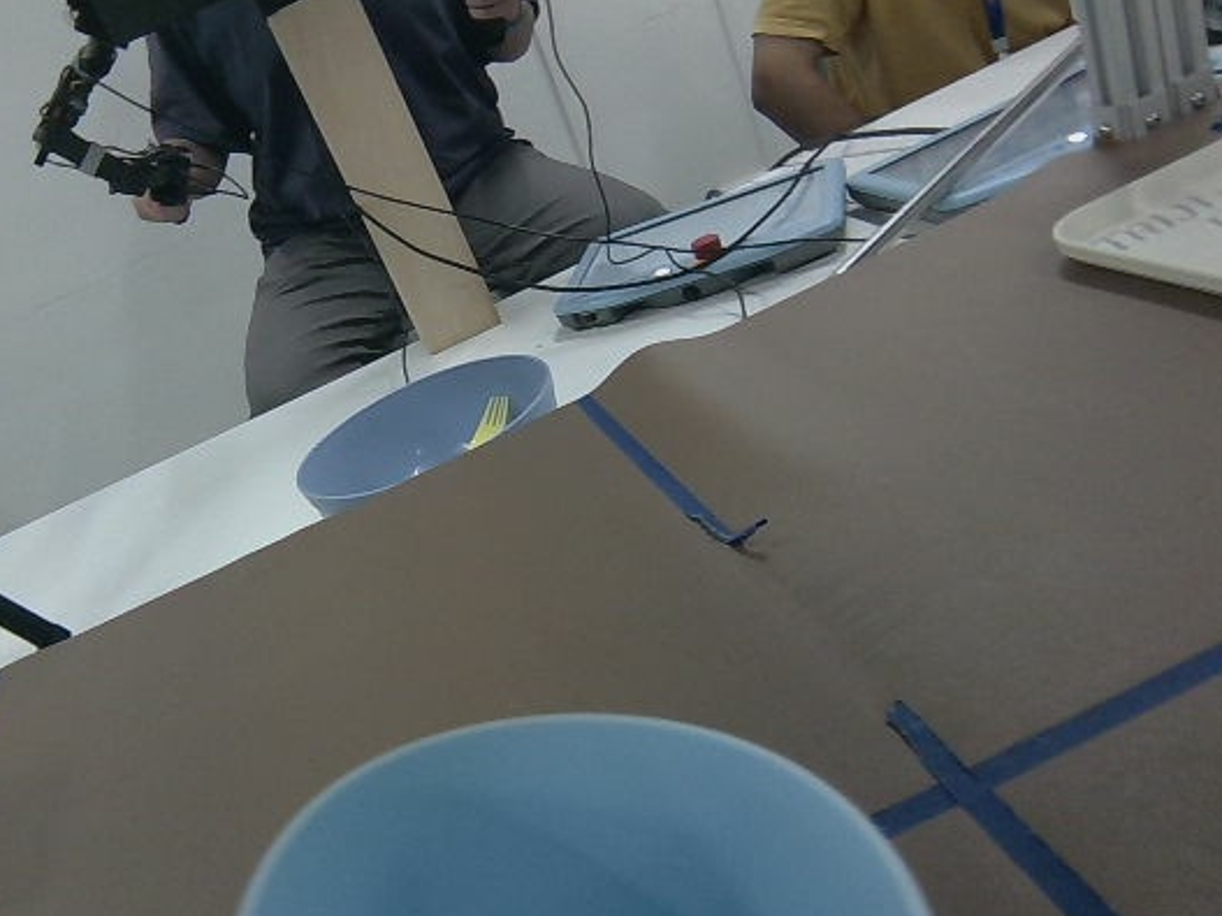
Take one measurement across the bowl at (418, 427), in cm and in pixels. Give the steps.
Actual size ≈ 19.7 cm
Edges: (297, 485), (546, 366)
Size in pixels = √((546 - 297)² + (485 - 366)²) = 276 px
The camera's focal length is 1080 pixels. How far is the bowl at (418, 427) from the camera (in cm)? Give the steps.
Depth = focal length · actual size / size in pixels = 1080 · 19.7 / 276 = 77.1 cm
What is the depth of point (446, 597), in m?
0.520
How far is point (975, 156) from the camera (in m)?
0.944
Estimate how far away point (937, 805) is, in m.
0.302
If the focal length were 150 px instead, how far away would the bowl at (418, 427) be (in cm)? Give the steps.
Depth = focal length · actual size / size in pixels = 150 · 19.7 / 276 = 10.7 cm
